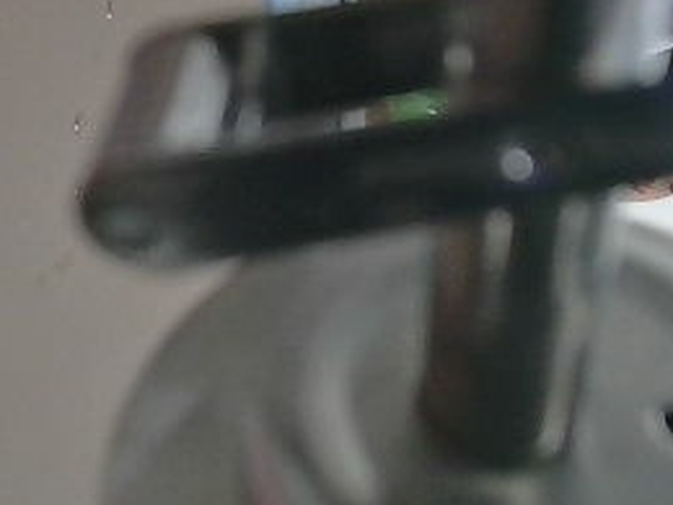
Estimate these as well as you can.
Report the depth value at pixel (x=534, y=1).

9.9 cm, roughly.

I'd like the distance from the camera to pixel (x=614, y=58).

10.2 cm or so.

I'm trying to figure out if pixel (x=614, y=286) or pixel (x=179, y=102) is closer to the camera. Which?

It looks like pixel (x=179, y=102) is nearer.

i need the depth for pixel (x=306, y=498)

Approximately 12.4 cm.

Find the distance between pixel (x=640, y=270) and the camera.

Estimated at 14.4 cm.

Kindly provide the distance between pixel (x=614, y=286) and pixel (x=179, y=102).

Somewhere around 5.8 cm.

In this image, is pixel (x=524, y=226) over 5 cm away from the camera? Return a boolean.

True

